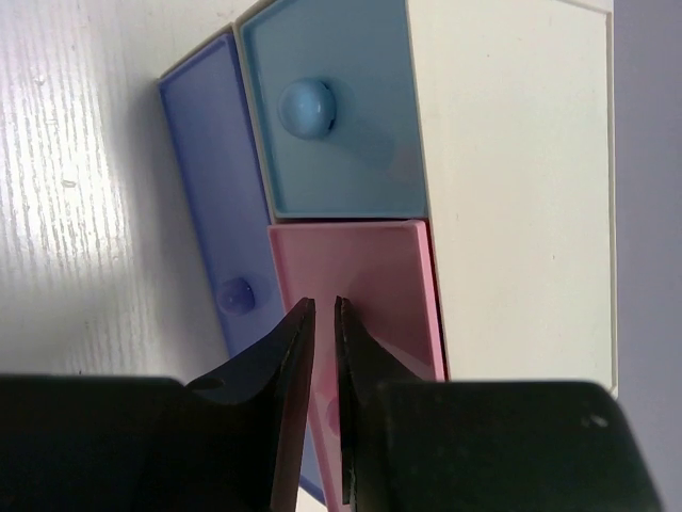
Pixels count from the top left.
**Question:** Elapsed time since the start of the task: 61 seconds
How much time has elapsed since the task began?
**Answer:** 61 seconds.

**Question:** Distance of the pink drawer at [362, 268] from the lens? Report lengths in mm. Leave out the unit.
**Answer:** 138

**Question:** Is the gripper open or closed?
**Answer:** Nearly closed.

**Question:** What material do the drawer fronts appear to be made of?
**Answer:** The drawer fronts appear to be made of plastic.

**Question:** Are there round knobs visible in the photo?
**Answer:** Yes, there are.

